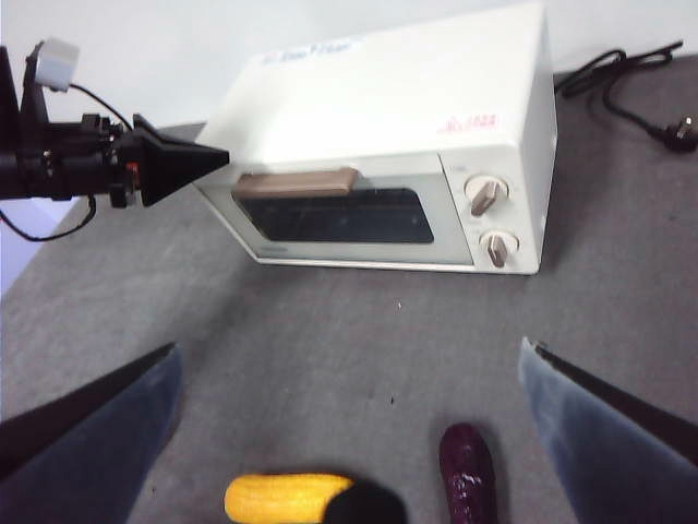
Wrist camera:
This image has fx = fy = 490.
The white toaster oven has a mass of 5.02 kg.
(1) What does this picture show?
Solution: It shows a robot workspace where a black robotic arm reaches toward a white toaster oven, with a yellow item and a purple item lying nearby.
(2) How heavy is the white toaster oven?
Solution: The white toaster oven has a mass of 5.02 kg.
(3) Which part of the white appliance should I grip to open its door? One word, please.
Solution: Handle
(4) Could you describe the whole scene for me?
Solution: A white toaster oven with two knobs and a brown handle sits on a dark grey surface, with a black power cord and plug lying off to its right. A black robotic arm with a gripper reaches in from the left, and a yellow object and a dark purple one lie in the foreground. Blurry dark shapes, probably the camera's own gripper fingers, show at the lower left and right edges.
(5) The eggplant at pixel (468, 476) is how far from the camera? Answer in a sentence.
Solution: Relative to the camera, the eggplant at pixel (468, 476) sits at a depth of 39.8 cm.
